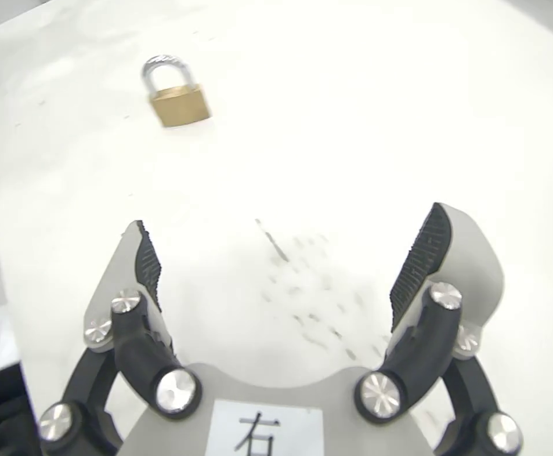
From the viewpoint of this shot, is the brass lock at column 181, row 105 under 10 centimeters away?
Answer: nope
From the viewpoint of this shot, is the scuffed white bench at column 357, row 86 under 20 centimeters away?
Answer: nope
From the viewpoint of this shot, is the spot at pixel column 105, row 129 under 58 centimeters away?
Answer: yep
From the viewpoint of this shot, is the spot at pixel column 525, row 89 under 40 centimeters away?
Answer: yep
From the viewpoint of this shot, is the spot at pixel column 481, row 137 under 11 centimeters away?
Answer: nope
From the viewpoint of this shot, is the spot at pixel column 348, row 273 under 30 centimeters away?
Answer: yep
